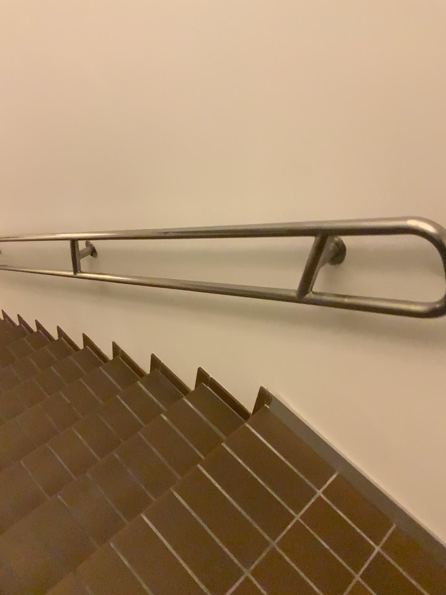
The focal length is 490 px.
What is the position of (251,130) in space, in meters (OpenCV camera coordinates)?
(0.07, -0.38, 1.17)

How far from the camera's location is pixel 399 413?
4.00 feet

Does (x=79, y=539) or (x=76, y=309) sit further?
(x=76, y=309)

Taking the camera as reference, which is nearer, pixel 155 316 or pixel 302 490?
pixel 302 490

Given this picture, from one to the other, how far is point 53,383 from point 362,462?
157 cm

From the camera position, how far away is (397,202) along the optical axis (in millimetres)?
982

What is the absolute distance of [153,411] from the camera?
189cm

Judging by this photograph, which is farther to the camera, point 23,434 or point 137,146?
point 23,434

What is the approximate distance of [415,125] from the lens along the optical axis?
0.88m

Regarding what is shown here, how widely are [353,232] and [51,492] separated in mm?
1314

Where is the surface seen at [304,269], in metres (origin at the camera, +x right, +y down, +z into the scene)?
(0.20, -0.05, 1.19)

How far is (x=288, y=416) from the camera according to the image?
1568mm

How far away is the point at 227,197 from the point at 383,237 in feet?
1.57

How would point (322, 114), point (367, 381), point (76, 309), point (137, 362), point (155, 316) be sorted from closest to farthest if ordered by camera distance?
point (322, 114)
point (367, 381)
point (155, 316)
point (137, 362)
point (76, 309)

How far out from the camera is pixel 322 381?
1385 millimetres

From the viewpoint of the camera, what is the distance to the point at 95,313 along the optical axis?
2.41 metres

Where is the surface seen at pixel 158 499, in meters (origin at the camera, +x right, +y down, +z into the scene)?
(-0.18, 0.58, 1.38)

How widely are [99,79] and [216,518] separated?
134 cm

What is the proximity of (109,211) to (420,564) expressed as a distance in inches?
59.6

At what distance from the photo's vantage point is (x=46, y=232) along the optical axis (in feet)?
7.89

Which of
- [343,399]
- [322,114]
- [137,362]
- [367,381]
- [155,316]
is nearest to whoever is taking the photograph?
[322,114]

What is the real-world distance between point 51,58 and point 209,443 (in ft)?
4.64

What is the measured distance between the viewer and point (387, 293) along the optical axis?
109 centimetres
